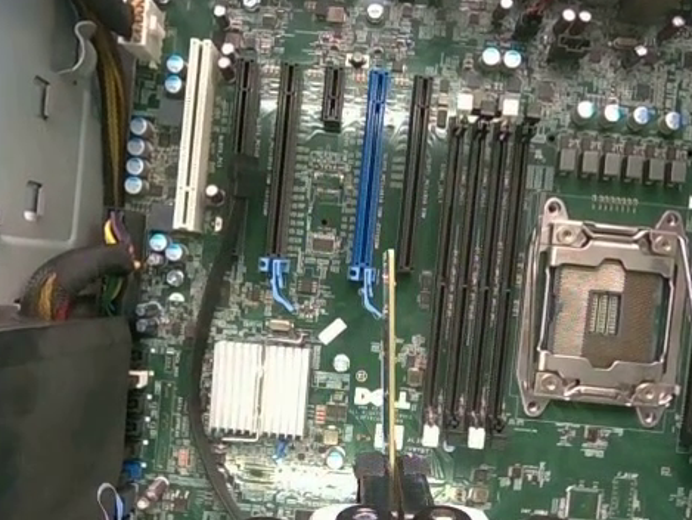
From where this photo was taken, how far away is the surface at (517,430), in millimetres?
271
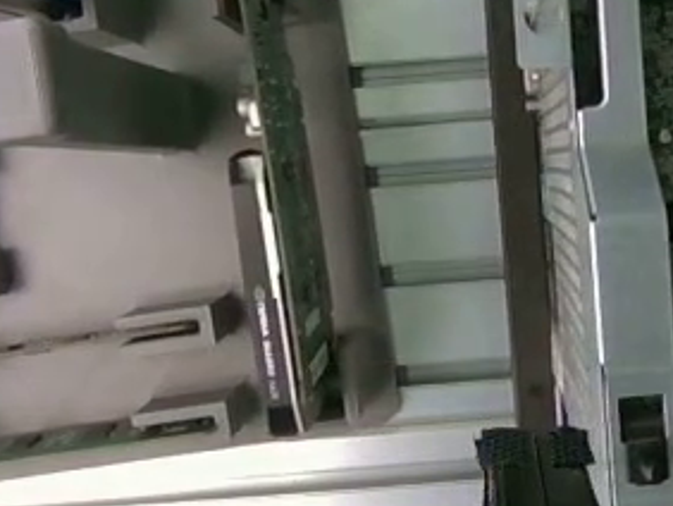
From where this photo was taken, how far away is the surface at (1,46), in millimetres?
238
